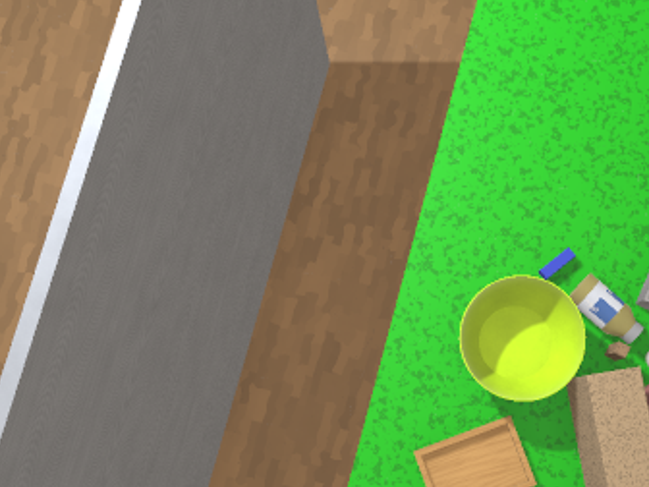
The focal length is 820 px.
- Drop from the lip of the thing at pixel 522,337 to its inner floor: 0.067 metres
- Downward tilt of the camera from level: 77°
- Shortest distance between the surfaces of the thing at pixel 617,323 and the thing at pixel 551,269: 0.030 metres
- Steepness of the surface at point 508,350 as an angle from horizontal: 0°
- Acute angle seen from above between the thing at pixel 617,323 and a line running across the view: 43°
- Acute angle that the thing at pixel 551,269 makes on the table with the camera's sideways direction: 38°
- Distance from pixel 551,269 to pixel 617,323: 0.112 metres
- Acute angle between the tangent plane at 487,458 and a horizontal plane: 0°
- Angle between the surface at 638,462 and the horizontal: 0°
